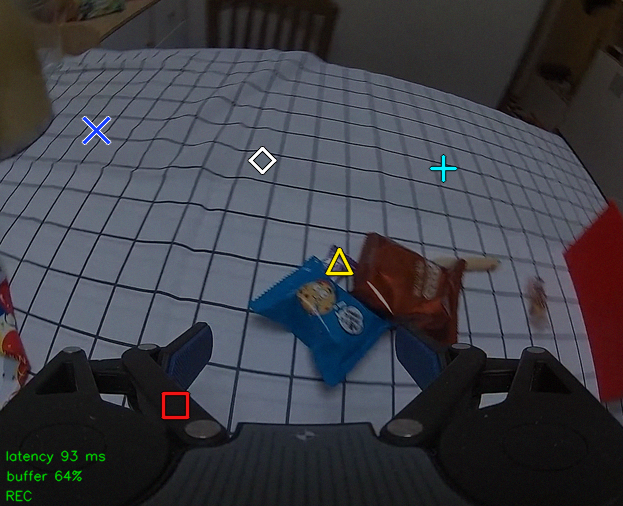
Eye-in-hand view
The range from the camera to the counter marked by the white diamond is 35 centimeters.
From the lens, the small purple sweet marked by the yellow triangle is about 28 centimeters away.
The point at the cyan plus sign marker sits 40 centimeters from the camera.
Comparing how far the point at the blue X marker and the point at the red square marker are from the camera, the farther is the point at the blue X marker.
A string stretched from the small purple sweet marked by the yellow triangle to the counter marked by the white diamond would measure 15 centimeters.
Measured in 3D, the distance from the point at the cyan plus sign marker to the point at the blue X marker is 43 centimeters.
